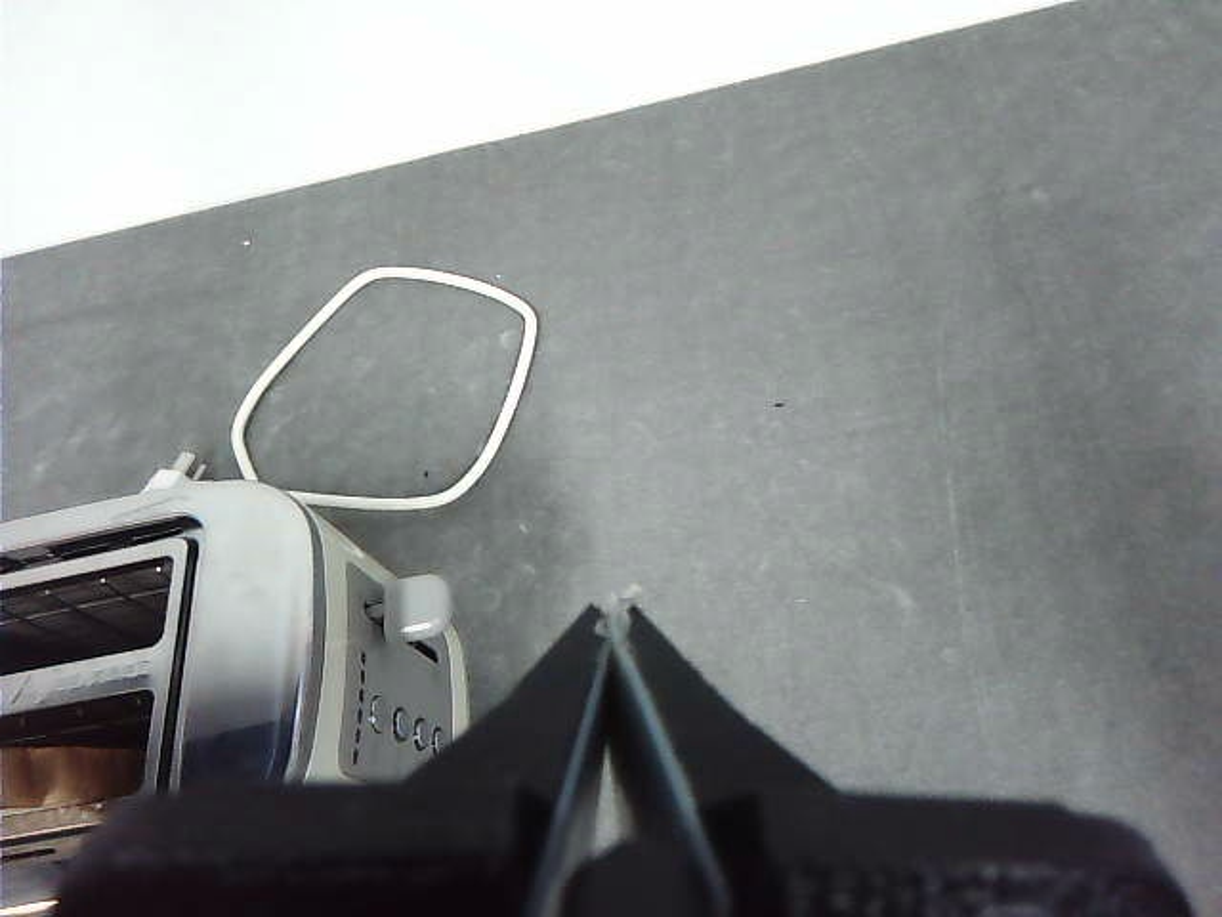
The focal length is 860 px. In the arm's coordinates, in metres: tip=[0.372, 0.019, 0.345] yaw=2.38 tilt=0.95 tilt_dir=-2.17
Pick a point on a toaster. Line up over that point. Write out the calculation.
Toaster: pixel (201, 635)
Where the gripper would land: (768, 876)
Error right in the picture ~ -0.186 m
Error up in the picture ~ 0.062 m
Picture right, in the arm's axes = (cos(yaw), sin(yaw)) = (cos(2.38), sin(2.38)) = (-0.724, 0.690)
Picture up, in the arm's axes = (-sin(yaw), cos(yaw)) = (-0.690, -0.724)
Move = error right * picture right + error up * picture up = -0.186 * (-0.724, 0.690) + 0.062 * (-0.690, -0.724) = (0.092, -0.173) m
Goal = tip + move = (0.372, 0.019) + (0.092, -0.173) = (0.464, -0.154) m
Length of the move = sqrt(0.092**2 + (-0.173)**2) = 0.196 m
Already lined up (within 0.02 m)? 0.196 >= 0.02, so no
